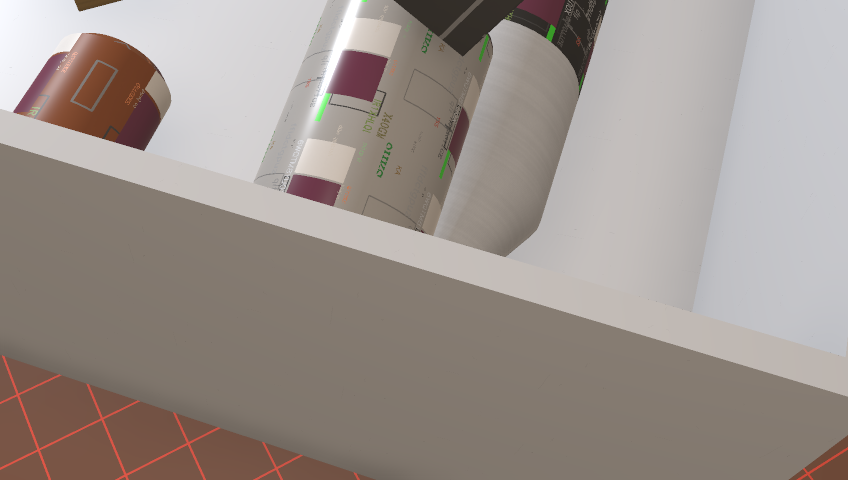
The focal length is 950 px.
(1) From this vantage point, how far off is pixel (699, 365)? (Unit: metres)
Solution: I'd say 0.240 metres.
(2) Any idea how far pixel (460, 87) is from the can @ (376, 115)? (Unit: metres)
Solution: 0.042 metres or so.
(3) Give an estimate of the distance between pixel (584, 174) and pixel (761, 294). (Unit: metres)
Solution: 0.189 metres
(4) How far away does the can @ (376, 115) sit from the point where this was shot? (Unit: metres)
Solution: It's 0.351 metres away.
